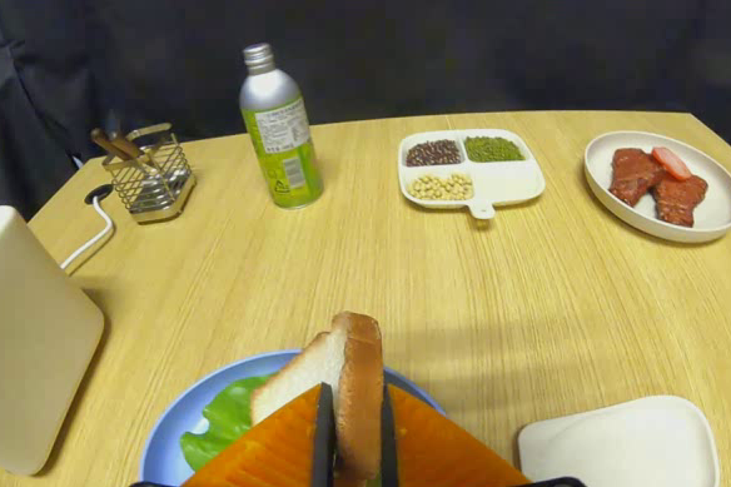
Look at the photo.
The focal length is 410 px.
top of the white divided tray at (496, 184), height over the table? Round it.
Its top is 2 centimeters up.
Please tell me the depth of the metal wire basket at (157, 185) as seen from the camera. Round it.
Somewhere near 48 centimeters.
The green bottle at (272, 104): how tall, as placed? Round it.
It stands 19 centimeters high.
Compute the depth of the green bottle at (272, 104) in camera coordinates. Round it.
Approximately 38 centimeters.
